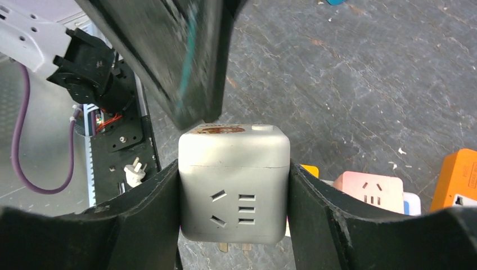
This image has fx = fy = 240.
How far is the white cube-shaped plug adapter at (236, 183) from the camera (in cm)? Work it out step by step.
Real span ≈ 5.3 cm
Opposite edges: (181, 182), (287, 184)
Span in pixels = sqrt((287 - 181)^2 + (184 - 182)^2) = 106 px
Depth = focal length * real span / span in pixels = 240 * 5.3 / 106 = 12.0 cm
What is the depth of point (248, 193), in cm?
11.8
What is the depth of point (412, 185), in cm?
32.6
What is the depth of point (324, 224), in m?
0.08
